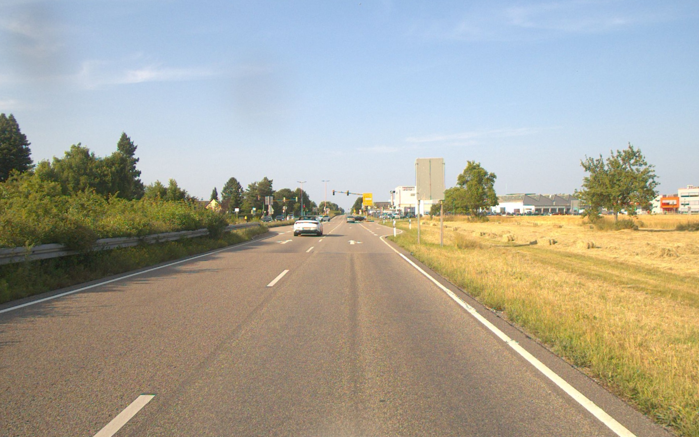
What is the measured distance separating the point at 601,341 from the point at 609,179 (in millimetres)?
44959

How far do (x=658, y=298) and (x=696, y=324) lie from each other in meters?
3.77

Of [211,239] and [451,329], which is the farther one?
[211,239]

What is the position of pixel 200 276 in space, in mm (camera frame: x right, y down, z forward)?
(-3596, 1334, 15277)

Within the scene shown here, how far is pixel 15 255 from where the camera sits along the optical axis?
12113mm

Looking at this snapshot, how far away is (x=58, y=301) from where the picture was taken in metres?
11.0

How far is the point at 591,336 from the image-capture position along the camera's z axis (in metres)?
7.62

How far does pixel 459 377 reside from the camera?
5.99 m

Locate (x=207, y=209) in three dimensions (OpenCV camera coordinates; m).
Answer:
(-6.92, -0.40, 30.98)

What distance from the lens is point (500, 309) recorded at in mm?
10769

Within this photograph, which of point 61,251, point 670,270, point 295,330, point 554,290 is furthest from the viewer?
point 670,270

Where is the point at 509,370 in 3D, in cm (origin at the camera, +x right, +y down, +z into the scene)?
(159, 144, 624)

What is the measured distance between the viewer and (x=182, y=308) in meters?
10.2

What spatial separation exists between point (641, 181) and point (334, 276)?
39.5m

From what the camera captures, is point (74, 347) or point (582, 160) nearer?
point (74, 347)

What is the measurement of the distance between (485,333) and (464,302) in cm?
286

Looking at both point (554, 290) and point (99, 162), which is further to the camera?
point (99, 162)

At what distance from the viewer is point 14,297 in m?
11.2

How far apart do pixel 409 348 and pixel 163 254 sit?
1458 centimetres

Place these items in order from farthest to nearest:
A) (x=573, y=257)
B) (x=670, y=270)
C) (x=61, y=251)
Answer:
(x=573, y=257), (x=670, y=270), (x=61, y=251)

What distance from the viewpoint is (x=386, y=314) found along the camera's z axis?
978 centimetres

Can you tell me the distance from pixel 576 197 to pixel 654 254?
28.7 meters

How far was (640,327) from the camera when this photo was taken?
8.68 m
